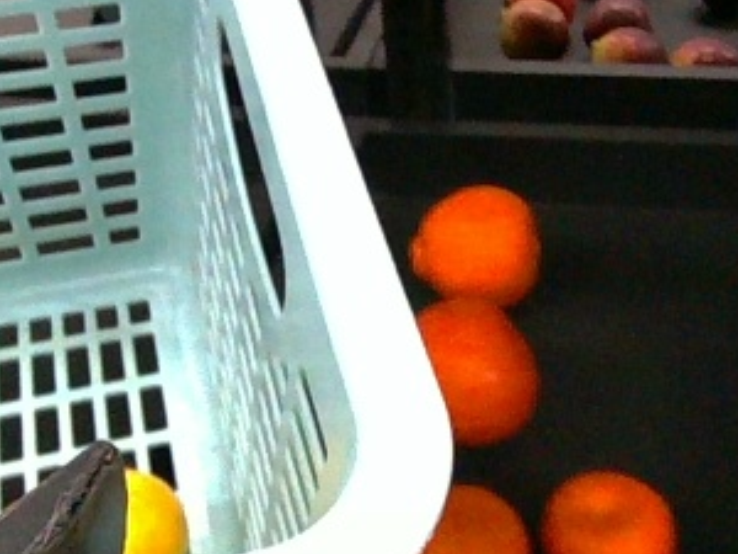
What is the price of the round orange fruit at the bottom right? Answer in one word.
Unknown
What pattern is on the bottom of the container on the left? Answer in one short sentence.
It has a grid of rectangular holes.
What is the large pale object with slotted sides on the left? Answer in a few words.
A plastic basket
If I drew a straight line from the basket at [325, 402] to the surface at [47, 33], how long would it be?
21.6 centimeters
